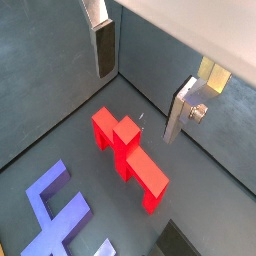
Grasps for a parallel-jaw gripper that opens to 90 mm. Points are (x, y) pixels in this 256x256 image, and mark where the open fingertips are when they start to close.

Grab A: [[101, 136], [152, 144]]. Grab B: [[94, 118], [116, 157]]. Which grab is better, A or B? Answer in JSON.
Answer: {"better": "A", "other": "slips"}

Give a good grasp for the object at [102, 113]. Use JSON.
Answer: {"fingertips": [[111, 168], [145, 129]]}

